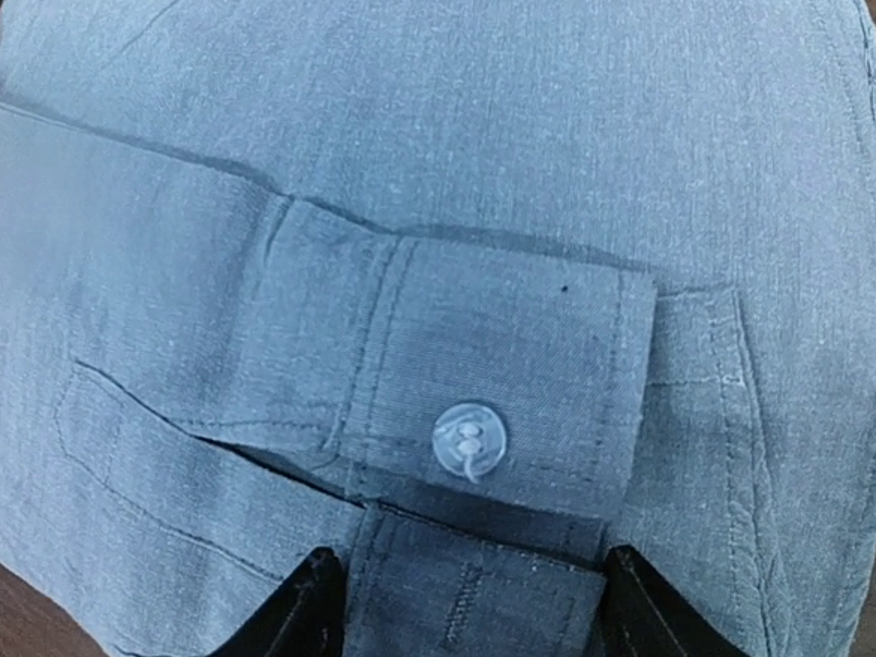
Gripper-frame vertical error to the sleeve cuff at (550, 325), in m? 0.047m up
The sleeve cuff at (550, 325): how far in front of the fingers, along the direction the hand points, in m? 0.020m
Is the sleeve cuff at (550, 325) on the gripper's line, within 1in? no
